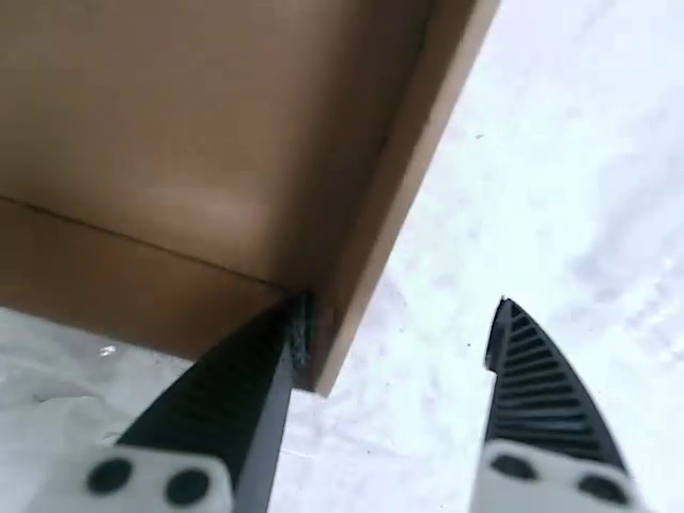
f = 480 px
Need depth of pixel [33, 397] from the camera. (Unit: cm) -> 18.6
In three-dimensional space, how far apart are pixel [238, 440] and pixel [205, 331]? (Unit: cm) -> 6.5
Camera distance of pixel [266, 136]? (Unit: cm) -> 14.0
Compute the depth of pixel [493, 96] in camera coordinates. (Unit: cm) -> 13.6
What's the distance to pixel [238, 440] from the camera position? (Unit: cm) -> 8.4
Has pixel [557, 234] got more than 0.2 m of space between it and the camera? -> No
